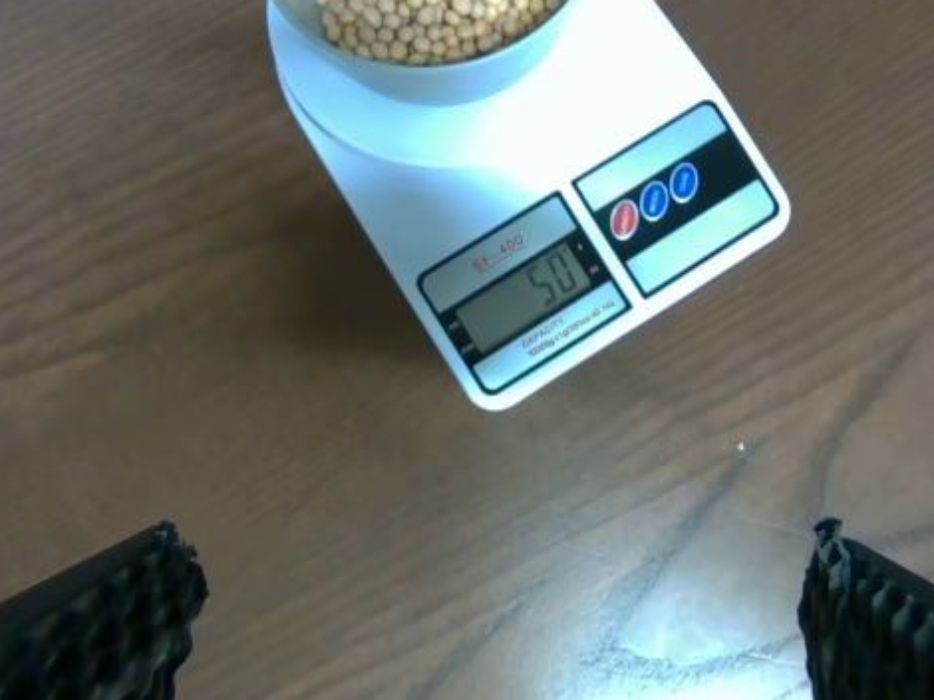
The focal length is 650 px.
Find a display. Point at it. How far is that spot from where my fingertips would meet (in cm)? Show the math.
Where the fingertips would meet: at (499, 575), depth ≈ 9.5 cm
Display: at (529, 295), depth ≈ 25.4 cm
Ahead = object depth - fingertip depth = 25.4 - 9.5 = 15.9 cm
Right of the fingertips ≈ 1.0 cm
Down from the fingertips ≈ -5.4 cm
Straight-line distance = √(ahead² + right² + down²) = √(15.9² + 1.0² + (-5.4)²) = 16.8 cm
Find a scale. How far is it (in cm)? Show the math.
Position in the image: (561, 199)
Opposite edges: (362, 223), (674, 28)
Apparent span = √((674 - 362)² + (223 - 28)²) = 368 px
Physical span ≈ 15.0 cm
Depth = focal length · physical span / apparent span = 650 · 15.0 / 368 = 26.5 cm
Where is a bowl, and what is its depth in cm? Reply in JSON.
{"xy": [467, 80], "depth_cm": 21.5}
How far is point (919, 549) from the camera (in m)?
0.254
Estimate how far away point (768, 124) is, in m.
0.281
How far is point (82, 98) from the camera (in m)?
0.292
